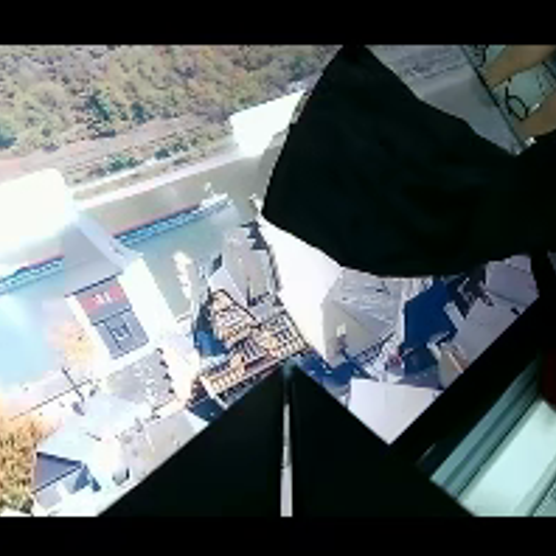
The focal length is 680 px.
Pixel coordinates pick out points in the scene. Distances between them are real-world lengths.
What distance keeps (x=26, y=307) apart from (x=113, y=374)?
0.090 metres

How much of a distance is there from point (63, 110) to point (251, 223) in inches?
8.38

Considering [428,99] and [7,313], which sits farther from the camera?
[428,99]

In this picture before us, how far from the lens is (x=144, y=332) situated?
59.2cm

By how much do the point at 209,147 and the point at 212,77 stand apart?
0.091 meters

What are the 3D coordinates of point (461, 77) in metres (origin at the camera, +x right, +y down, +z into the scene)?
(0.281, -0.307, 1.042)

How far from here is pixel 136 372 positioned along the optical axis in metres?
0.575

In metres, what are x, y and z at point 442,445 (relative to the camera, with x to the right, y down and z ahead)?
(0.190, 0.194, 0.779)

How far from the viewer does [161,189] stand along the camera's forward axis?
0.655 metres

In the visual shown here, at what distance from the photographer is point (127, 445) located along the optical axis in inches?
21.65

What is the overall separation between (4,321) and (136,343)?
0.111 meters

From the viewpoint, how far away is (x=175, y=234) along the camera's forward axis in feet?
2.118

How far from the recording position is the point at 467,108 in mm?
1024

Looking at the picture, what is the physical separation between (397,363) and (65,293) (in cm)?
37.7

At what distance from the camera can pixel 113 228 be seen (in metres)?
0.611

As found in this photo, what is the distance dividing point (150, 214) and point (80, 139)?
0.308 feet

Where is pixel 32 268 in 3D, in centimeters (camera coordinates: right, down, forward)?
(-20.3, -0.8, 55.5)

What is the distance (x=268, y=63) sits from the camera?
0.801 meters

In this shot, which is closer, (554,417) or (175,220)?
(175,220)

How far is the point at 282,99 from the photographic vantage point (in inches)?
31.27
